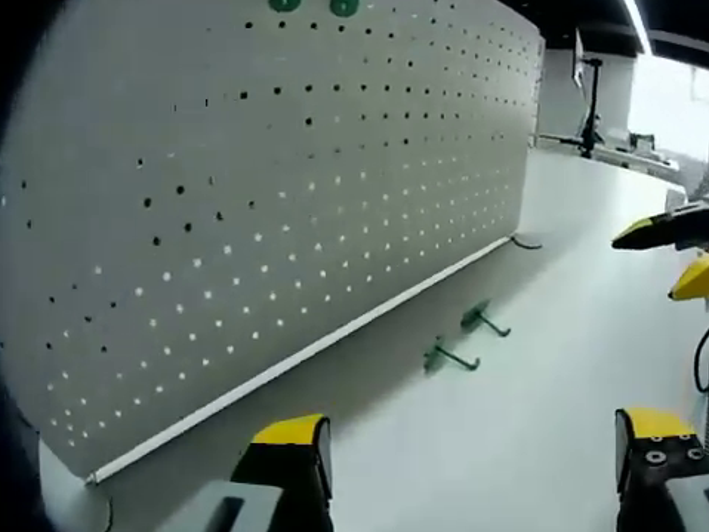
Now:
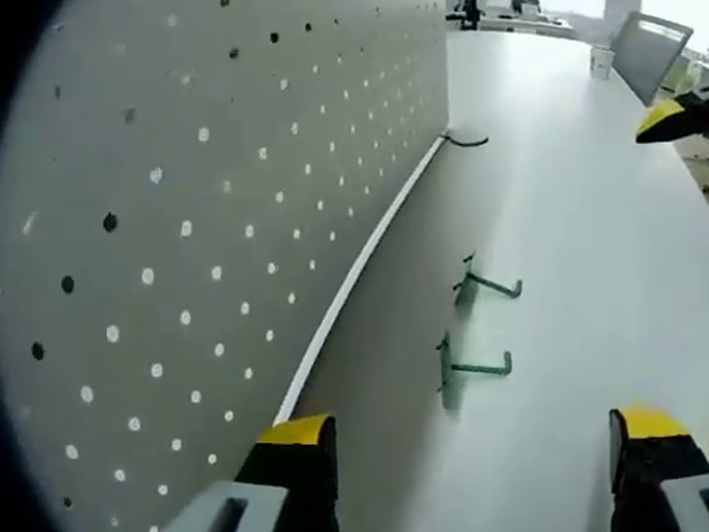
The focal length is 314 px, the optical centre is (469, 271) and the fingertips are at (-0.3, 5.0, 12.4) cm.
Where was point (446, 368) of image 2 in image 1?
[436, 349]
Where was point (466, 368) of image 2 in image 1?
[449, 355]
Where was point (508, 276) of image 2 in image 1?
[506, 325]
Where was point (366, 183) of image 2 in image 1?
[421, 249]
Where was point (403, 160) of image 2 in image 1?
[459, 245]
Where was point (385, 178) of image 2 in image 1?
[438, 252]
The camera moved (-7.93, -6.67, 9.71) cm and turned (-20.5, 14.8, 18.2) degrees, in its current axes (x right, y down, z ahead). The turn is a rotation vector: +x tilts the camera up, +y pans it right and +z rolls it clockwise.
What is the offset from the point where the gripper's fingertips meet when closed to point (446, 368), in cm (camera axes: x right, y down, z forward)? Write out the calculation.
Same point in image 1: (436, 349)
Lens distortion: small
With the camera's turn undone = (436, 349) rotated by (20.5, -14.8, -18.2) degrees = (362, 257)
Parallax in y = 257 − 368 = -111 px
Pixels from centre = 257 − 271 = -14 px
Depth = (focal length × move down − pixels from centre × move ahead) / parallax = (314 × (-6.67) − (-14) × 9.71) / (-111) = (-2094.38 − (-135.94)) / (-111) = -1958.44 / (-111) = 17.6 cm
Right of the camera ≈ -1.4 cm
Down from the camera ≈ 5.6 cm
From the fingertips = (right, down, depth) − fingertips = (-1.4, 5.6, 17.6) − (-0.3, 5.0, 12.4) = (-1.1, 0.6, 5.2) cm
Between the fingers? no
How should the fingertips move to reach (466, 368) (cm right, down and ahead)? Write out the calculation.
Same point in image 1: (449, 355)
Lens distortion: small
With the camera's turn undone = (449, 355) rotated by (20.5, -14.8, -18.2) degrees = (377, 258)
Parallax in y = 258 − 368 = -110 px
Pixels from centre = 258 − 271 = -13 px
Depth = (focal length × move down − pixels from centre × move ahead) / parallax = (314 × (-6.67) − (-13) × 9.71) / (-110) = (-2094.38 − (-126.23)) / (-110) = -1968.15 / (-110) = 17.9 cm
Right of the camera ≈ -0.2 cm
Down from the camera ≈ 5.7 cm
From the fingertips = (right, down, depth) − fingertips = (-0.2, 5.7, 17.9) − (-0.3, 5.0, 12.4) = (0.1, 0.7, 5.5) cm
Between the fingers? no
